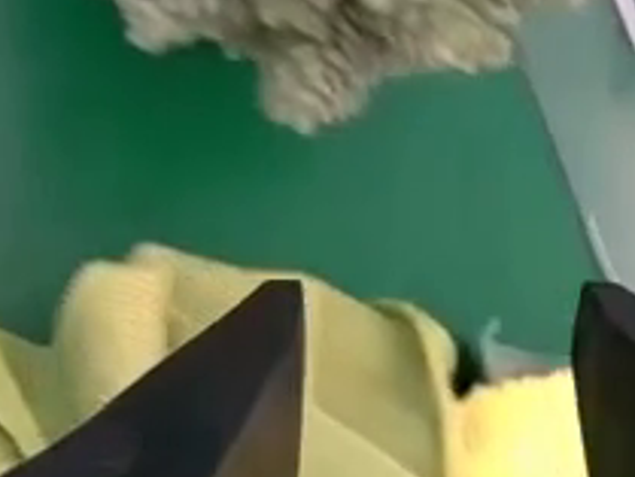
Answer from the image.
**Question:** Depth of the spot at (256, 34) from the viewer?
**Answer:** It's about 22.3 cm away.

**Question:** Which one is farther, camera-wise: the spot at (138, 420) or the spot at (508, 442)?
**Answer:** The spot at (508, 442), it's more distant.

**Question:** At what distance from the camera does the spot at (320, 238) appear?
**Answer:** The camera is 32.3 cm from the spot at (320, 238).

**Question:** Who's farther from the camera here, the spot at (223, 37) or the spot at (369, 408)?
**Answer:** It's the spot at (369, 408).

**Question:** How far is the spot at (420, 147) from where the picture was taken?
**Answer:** Somewhere near 34.5 cm.

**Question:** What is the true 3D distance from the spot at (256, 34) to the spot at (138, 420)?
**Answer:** Roughly 16.2 cm in a straight line.

